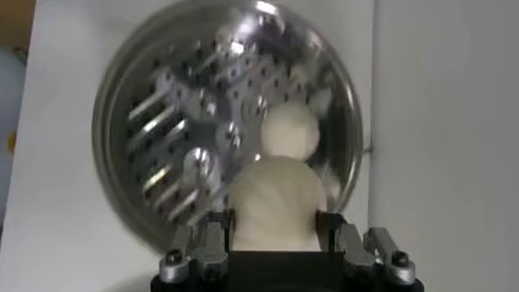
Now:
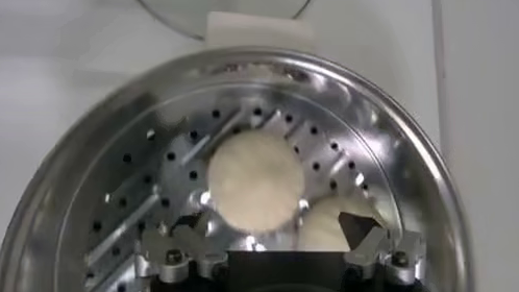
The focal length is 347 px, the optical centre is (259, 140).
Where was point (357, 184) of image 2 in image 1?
[302, 98]
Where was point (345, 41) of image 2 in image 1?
[306, 16]
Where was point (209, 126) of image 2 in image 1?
[209, 51]
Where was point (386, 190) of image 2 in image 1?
[317, 101]
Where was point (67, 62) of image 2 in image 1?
[99, 8]
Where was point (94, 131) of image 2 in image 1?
[149, 34]
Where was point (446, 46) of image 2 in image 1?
[380, 29]
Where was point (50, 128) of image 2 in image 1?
[84, 55]
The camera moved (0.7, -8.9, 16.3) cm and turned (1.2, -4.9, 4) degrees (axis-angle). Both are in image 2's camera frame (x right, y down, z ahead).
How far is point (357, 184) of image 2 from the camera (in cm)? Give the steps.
In image 1: (302, 98)
Lens distortion: small
With the camera's turn undone = (302, 98) rotated by (-1.2, 4.9, -4) degrees = (330, 101)
Parallax in y = 101 − 184 = -83 px
Pixels from centre = 101 − 140 = -39 px
Depth = (focal length × move down − pixels from centre × move ahead) ÷ parallax = (347 × (-8.9) − (-39) × 16.3) ÷ (-83) = (-3088.3 − (-635.7)) ÷ (-83) = -2452.6 ÷ (-83) = 29.5 cm
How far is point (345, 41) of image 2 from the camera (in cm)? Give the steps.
In image 1: (306, 16)
Lens distortion: small
With the camera's turn undone = (306, 16) rotated by (-1.2, 4.9, -4) degrees = (328, 18)
Parallax in y = 18 − 41 = -23 px
Pixels from centre = 18 − 140 = -122 px
Depth = (focal length × move down − pixels from centre × move ahead) ÷ parallax = (347 × (-8.9) − (-122) × 16.3) ÷ (-23) = (-3088.3 − (-1988.6)) ÷ (-23) = -1099.7 ÷ (-23) = 47.8 cm
